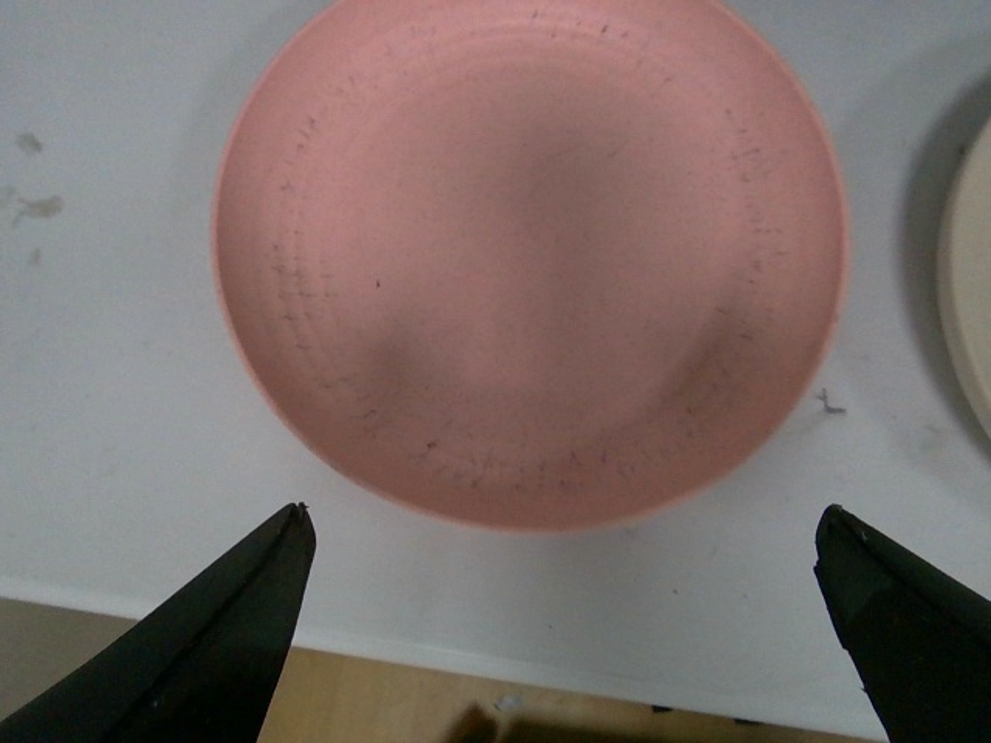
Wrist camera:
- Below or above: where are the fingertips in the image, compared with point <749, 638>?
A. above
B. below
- A
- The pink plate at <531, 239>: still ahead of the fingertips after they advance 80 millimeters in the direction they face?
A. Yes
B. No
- A
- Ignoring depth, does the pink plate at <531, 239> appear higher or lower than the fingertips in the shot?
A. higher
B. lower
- A
